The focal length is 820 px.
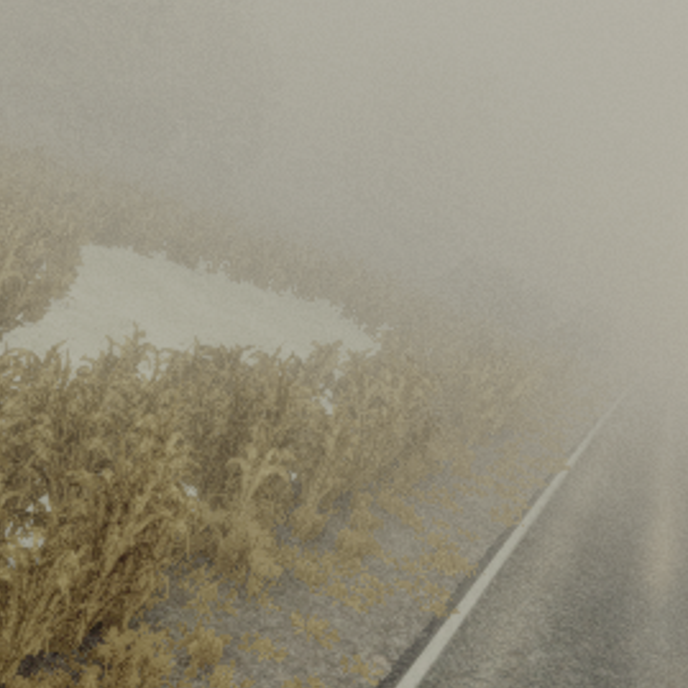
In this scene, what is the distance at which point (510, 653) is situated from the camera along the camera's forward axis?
9.77 metres

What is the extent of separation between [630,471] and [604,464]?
3.02 feet

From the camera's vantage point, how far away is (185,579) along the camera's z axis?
9.01 metres

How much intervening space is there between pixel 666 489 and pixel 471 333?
14.3 meters

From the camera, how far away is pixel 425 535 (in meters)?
13.0

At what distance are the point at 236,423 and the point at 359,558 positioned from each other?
2447 mm

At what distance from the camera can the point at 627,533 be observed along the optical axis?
16940 mm

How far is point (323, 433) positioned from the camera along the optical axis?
12284mm

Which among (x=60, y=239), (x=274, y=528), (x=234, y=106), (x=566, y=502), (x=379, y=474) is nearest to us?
(x=274, y=528)

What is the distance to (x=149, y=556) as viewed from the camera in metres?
7.26

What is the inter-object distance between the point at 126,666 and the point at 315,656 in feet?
7.95

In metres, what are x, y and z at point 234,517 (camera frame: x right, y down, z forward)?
(-1.28, 2.10, 9.69)

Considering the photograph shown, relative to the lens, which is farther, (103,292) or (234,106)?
(234,106)

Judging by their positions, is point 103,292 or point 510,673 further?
point 103,292

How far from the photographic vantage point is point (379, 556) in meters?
11.5

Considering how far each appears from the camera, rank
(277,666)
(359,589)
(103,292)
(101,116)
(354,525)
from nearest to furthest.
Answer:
(277,666) → (359,589) → (354,525) → (103,292) → (101,116)

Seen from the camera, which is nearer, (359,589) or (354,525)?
(359,589)

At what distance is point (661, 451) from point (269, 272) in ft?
52.4

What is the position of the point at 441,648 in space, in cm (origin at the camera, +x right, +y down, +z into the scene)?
(116, 358, 935)

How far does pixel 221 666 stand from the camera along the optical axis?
7.46 meters

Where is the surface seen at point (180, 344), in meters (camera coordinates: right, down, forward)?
(-4.19, 0.09, 21.51)
